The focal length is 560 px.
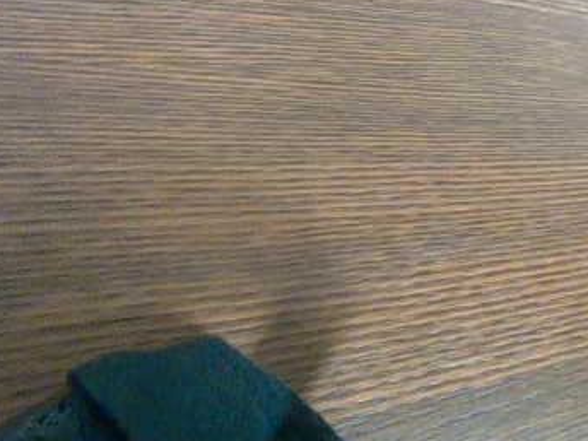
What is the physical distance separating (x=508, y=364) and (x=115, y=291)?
0.10 m

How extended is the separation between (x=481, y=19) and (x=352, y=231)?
0.335 ft

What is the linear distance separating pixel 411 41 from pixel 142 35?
81 mm

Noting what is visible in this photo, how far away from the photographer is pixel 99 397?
10.7 cm

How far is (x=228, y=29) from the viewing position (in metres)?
0.15

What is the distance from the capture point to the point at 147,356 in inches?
4.53

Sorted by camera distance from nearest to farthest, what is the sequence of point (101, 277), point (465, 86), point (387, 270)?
point (101, 277) < point (387, 270) < point (465, 86)

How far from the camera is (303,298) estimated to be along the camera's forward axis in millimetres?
133

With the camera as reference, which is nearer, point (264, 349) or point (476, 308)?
point (264, 349)

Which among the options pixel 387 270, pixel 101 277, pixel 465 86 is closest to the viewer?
pixel 101 277

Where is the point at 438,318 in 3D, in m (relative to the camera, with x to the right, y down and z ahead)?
(0.038, 0.026, 0.142)

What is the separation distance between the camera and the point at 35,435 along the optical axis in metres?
0.08

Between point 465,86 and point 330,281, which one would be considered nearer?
point 330,281

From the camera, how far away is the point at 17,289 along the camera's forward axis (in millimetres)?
116

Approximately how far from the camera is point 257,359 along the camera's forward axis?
0.12 m

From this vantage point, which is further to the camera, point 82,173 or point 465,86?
point 465,86

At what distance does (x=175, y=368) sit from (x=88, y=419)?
0.02 metres

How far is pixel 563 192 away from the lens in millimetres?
173

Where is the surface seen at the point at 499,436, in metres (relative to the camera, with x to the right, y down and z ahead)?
(0.052, 0.055, 0.135)

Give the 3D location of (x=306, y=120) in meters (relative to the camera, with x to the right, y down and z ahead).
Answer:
(0.004, -0.027, 0.151)

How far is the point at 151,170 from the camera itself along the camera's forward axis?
0.13 m

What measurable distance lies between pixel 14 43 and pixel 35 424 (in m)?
0.09

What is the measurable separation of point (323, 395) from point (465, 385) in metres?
0.04
